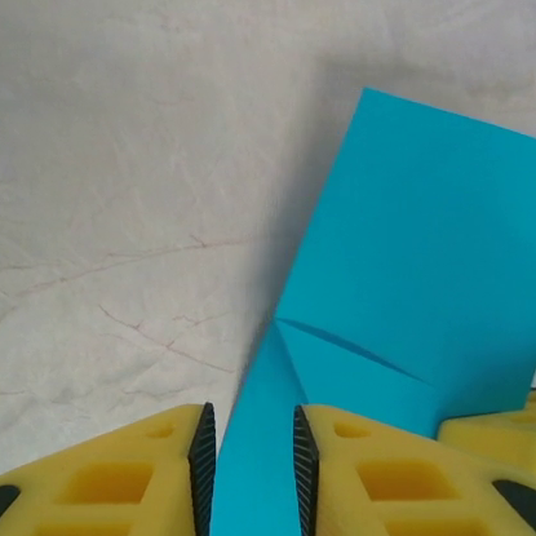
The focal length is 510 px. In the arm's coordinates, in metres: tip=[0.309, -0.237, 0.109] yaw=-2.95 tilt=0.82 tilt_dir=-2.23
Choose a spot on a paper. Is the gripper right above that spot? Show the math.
Paper: at (428, 279)
Spot straight below the gripper: (76, 360)
Gap right in the image: about 0.112 m
Gap up in the image: about 0.024 m
Image right, in the arm's axes = (cos(yaw), sin(yaw)) = (cos(-2.95), sin(-2.95)) = (-0.982, -0.190)
Image up, in the arm's axes = (-sin(yaw), cos(yaw)) = (0.190, -0.982)
Move = gap right * image right + gap up * image up = 0.112 * (-0.982, -0.190) + 0.024 * (0.190, -0.982) = (-0.105, -0.045) m
Goal = tip + move = (0.309, -0.237) + (-0.105, -0.045) = (0.204, -0.282) m
Distance to move = sqrt((-0.105)^2 + (-0.045)^2) = 0.114 m
Lined up (within 0.02 m)? 0.114 >= 0.02, so no
